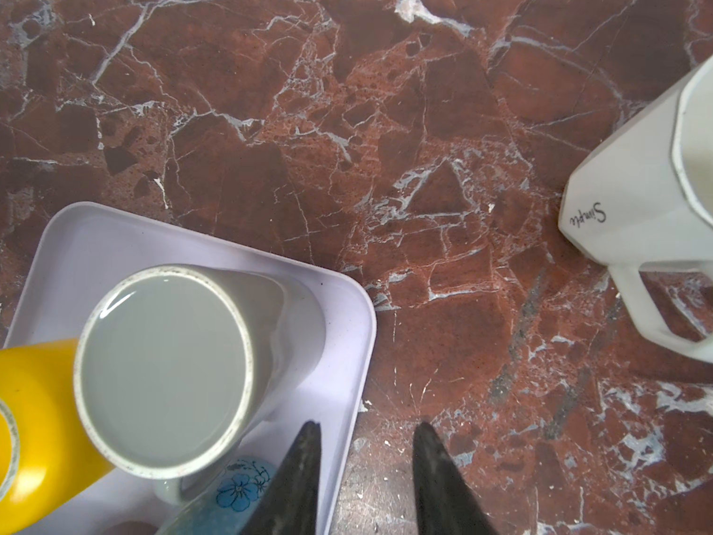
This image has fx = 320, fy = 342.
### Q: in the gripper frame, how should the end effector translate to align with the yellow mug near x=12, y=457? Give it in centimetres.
left: 15.3, then down: 5.0

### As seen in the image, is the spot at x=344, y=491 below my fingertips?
yes

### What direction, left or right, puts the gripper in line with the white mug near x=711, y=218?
right

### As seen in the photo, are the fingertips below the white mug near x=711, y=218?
yes

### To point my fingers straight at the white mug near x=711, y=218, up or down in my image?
up

